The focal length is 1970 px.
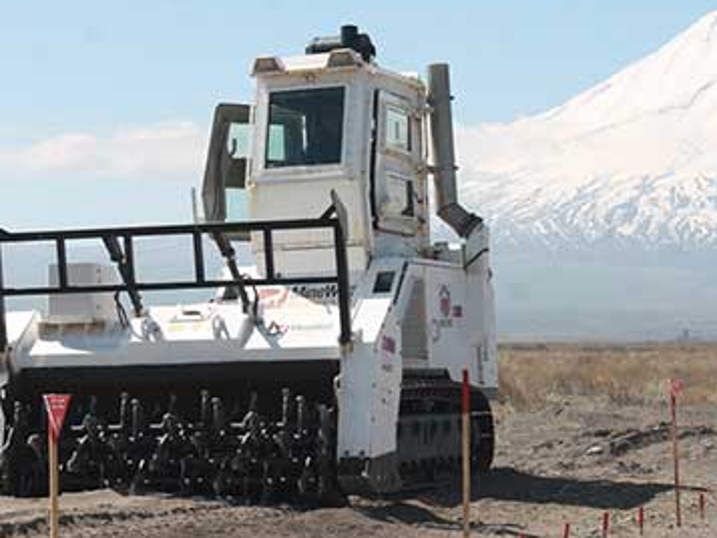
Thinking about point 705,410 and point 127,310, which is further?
point 705,410

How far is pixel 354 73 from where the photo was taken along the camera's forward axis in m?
19.9

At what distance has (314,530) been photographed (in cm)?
1632

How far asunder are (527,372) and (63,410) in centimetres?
4096

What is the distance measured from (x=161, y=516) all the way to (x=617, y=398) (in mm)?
26949

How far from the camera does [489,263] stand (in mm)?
21552

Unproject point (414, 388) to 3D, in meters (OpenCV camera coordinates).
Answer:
(0.56, 1.20, 19.74)

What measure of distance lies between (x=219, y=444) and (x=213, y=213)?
13.2ft

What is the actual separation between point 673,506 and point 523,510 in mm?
1531

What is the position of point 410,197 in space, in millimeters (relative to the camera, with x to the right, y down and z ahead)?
(556, -760, 20995)

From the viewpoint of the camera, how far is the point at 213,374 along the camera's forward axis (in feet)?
58.4

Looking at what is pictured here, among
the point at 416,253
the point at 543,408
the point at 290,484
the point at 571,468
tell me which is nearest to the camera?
the point at 290,484

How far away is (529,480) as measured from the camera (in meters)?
22.3

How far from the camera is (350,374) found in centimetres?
1716

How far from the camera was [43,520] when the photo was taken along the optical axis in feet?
53.1

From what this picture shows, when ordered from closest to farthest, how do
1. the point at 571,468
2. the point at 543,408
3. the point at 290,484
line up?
the point at 290,484
the point at 571,468
the point at 543,408

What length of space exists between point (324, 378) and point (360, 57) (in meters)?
4.19

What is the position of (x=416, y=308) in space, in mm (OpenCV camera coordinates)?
(584, 393, 19766)

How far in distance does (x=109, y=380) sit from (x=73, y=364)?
1.20 feet

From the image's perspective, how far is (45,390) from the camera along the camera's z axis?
18365 mm

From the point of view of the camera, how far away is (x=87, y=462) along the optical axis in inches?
701

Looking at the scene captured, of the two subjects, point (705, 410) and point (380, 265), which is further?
point (705, 410)

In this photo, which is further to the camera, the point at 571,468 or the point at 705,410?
the point at 705,410
